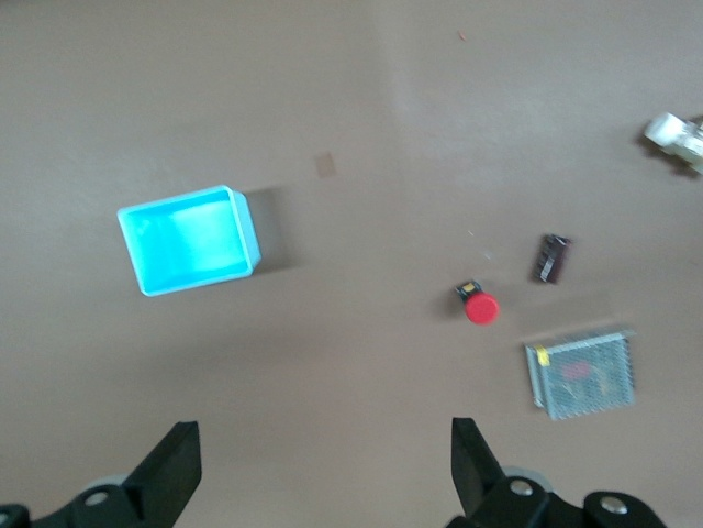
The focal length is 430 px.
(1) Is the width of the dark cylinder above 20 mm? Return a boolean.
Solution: true
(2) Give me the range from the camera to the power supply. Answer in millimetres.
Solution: roughly 551 mm
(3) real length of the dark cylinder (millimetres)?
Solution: roughly 61 mm
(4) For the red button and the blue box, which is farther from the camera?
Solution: the blue box
